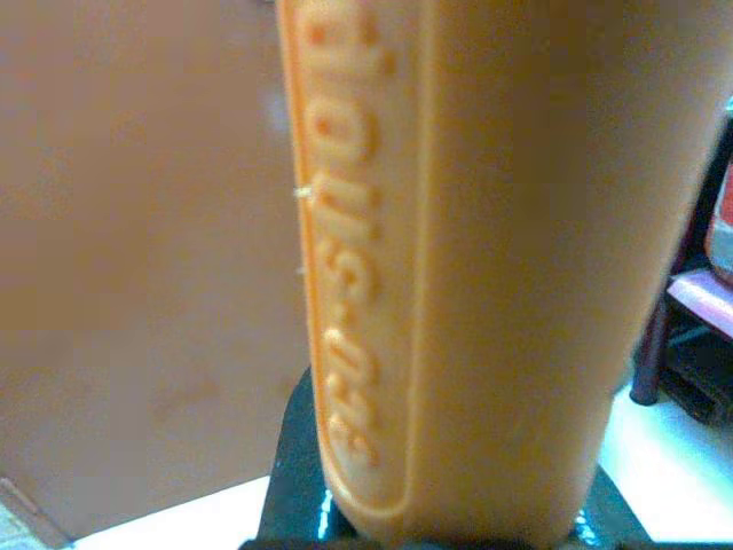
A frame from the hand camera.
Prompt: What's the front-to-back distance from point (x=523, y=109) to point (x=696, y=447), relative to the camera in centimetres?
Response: Around 85.0 centimeters

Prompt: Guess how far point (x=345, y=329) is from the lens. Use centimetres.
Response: Around 6.1 centimeters

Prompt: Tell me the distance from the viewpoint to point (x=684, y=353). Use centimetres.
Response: Around 89.9 centimeters

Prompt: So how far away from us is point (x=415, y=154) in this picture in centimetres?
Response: Around 4.8 centimeters

